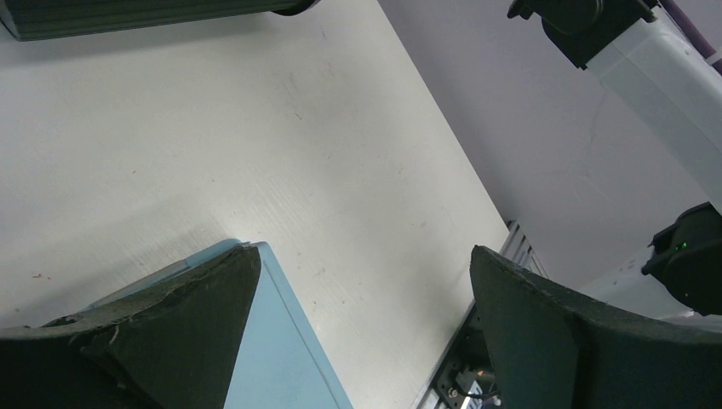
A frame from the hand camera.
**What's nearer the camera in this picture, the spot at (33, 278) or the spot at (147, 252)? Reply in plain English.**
Should be the spot at (33, 278).

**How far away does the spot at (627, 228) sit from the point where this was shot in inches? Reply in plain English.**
About 26.5 inches from the camera.

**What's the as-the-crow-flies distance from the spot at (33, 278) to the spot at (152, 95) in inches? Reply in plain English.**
Straight line: 7.9 inches.

